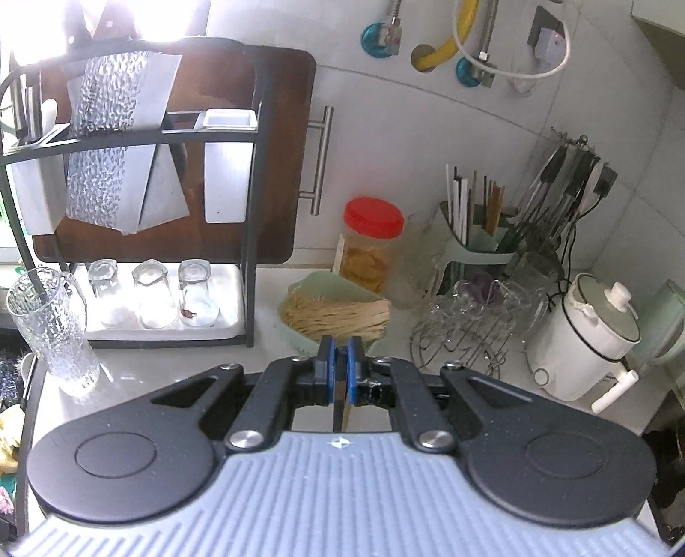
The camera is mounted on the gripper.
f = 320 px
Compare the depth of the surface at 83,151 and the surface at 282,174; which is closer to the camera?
the surface at 83,151
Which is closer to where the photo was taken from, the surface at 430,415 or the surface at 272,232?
the surface at 430,415
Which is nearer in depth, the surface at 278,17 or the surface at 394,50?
the surface at 278,17
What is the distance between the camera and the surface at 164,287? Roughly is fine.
about 40 cm
